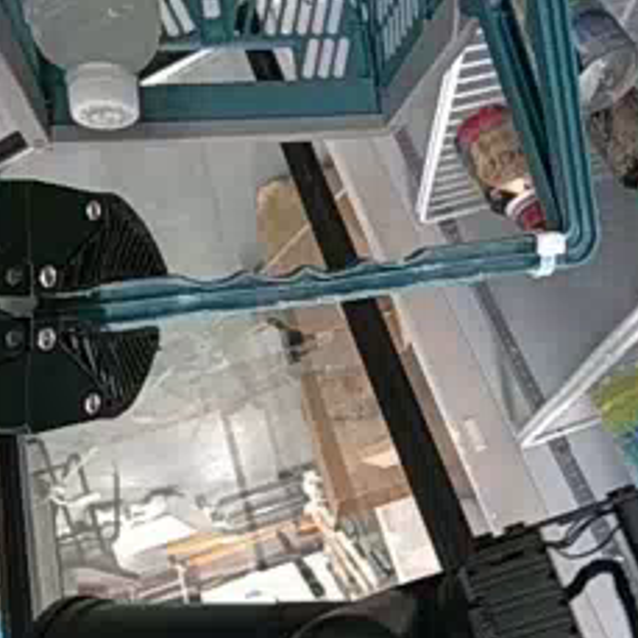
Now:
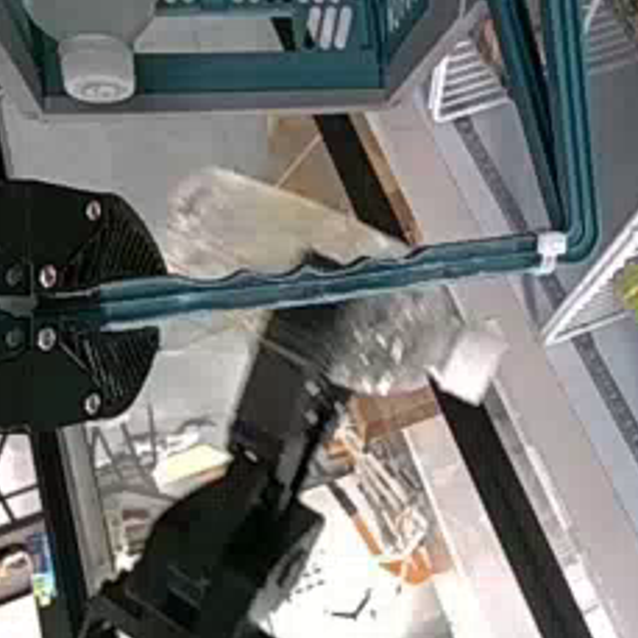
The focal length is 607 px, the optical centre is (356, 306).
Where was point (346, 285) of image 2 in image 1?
moved
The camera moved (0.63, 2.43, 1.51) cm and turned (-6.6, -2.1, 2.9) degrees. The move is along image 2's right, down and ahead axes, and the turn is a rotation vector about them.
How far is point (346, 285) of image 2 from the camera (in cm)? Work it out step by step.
Same point in image 1: it moved, so can't triangulate
Depth: about 17.7 cm
